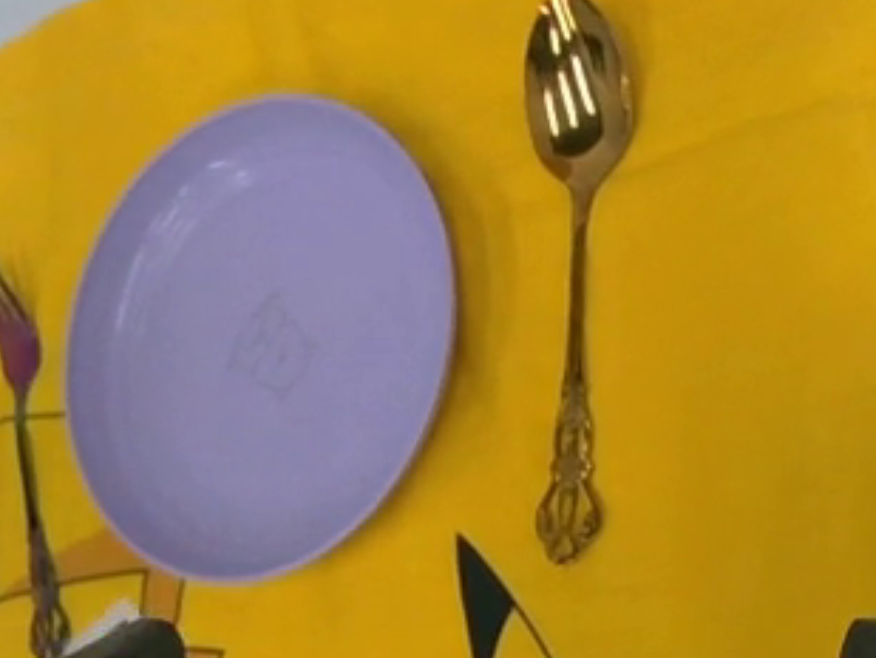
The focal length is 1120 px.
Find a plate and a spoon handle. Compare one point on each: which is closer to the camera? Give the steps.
Plate: at (262, 324), depth ≈ 46.7 cm
Spoon handle: at (571, 514), depth ≈ 39.6 cm
Compare the depths: 39.6 < 46.7
Closer to the camera: spoon handle
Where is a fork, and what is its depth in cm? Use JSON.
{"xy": [9, 324], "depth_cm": 54.4}
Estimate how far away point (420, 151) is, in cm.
44.4
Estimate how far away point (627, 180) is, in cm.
40.1
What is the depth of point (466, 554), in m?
0.414
